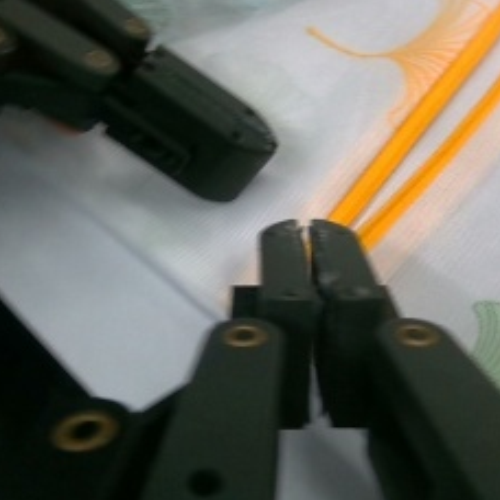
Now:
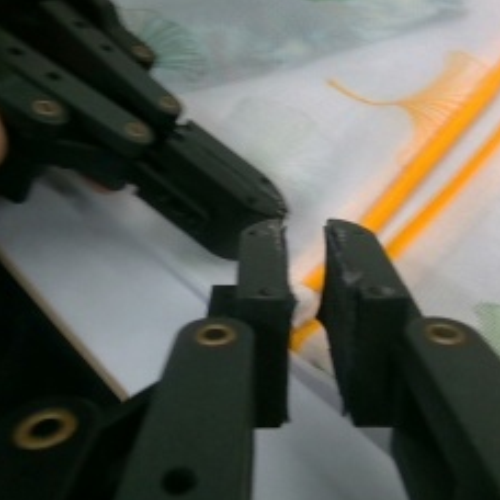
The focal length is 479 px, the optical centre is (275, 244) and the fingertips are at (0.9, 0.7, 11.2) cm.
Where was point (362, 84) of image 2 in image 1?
[347, 33]
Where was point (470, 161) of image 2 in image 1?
[469, 118]
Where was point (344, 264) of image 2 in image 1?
[323, 265]
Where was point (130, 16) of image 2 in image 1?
out of view
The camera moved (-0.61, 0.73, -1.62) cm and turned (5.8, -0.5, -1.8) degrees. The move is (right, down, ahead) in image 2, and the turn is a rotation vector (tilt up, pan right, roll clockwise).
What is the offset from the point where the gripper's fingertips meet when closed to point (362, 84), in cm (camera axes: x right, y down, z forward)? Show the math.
Same point in image 1: (347, 33)
Lens distortion: small
Without the rotation = (347, 33) rotated by (-5.8, 0.5, 1.8) degrees = (354, 91)
Shift in x = 354 - 362 = -8 px, too small to triangulate
Estimated depth ~ 18.1 cm
Right of the camera = (x - centre x) * depth / focal length = (362 - 275) * 18.1 / 479 = 3.3 cm
Down from the camera = (y - centre y) * depth / focal length = (84 - 244) * 18.1 / 479 = -6.0 cm
From the fingertips = (right, down, depth) - fingertips = (3.3, -6.0, 18.1) - (0.9, 0.7, 11.2) = (2.4, -6.7, 6.9) cm
Between the fingers? no
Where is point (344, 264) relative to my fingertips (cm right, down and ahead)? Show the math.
Same point in image 1: (323, 265)
Lens distortion: small
Without the rotation = (323, 265) rotated by (-5.8, 0.5, 1.8) degrees = (326, 316)
Shift in y = 316 - 264 = 52 px
Pixels from centre = 316 - 244 = 72 px
Depth = (focal length * move down - pixels from centre * move ahead) / shift = (479 * 0.73 - 72 * (-1.62)) / 52 = (349.67 - (-116.64)) / 52 = 466.31 / 52 = 9.0 cm
Right of the camera = (x - centre x) * depth / focal length = (344 - 275) * 9.0 / 479 = 1.3 cm
Down from the camera = (y - centre y) * depth / focal length = (264 - 244) * 9.0 / 479 = 0.4 cm
From the fingertips = (right, down, depth) - fingertips = (1.3, 0.4, 9.0) - (0.9, 0.7, 11.2) = (0.4, -0.3, -2.2) cm
Between the fingers? yes
